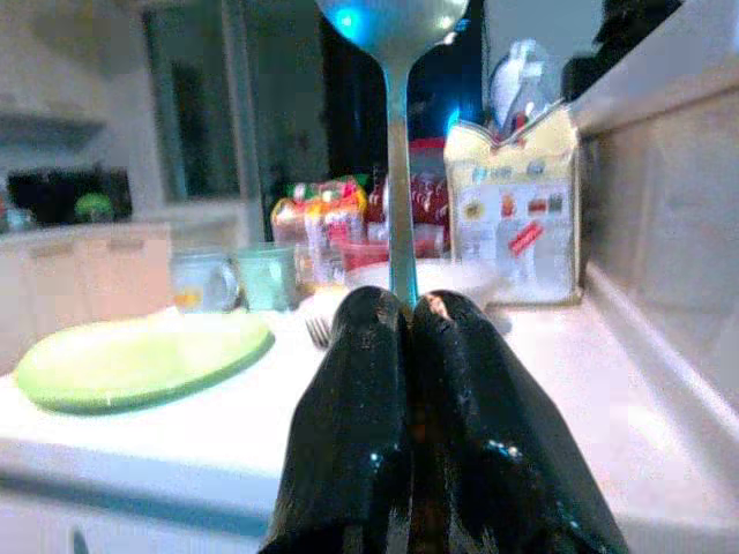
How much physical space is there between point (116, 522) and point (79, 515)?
34mm

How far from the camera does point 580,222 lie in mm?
522

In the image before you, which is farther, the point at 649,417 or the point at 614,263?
the point at 614,263

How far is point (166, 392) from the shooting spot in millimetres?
363

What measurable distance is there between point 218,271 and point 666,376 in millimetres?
482

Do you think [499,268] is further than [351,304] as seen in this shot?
Yes

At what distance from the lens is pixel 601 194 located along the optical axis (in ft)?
1.725

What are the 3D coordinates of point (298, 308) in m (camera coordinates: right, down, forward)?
(-0.094, 0.048, 0.613)

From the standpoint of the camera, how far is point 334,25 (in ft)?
0.450

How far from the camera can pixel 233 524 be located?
1.002ft

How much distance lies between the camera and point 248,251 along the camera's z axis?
632 mm

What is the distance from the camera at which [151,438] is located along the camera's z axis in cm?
32.1

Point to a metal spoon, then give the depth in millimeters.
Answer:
(395, 140), 125 millimeters

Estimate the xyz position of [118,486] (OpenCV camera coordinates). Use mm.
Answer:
(-172, 147, 317)

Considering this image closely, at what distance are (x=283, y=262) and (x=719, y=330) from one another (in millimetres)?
458

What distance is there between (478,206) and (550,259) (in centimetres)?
10.1

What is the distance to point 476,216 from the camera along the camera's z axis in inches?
21.35

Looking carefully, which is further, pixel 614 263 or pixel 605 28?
pixel 605 28
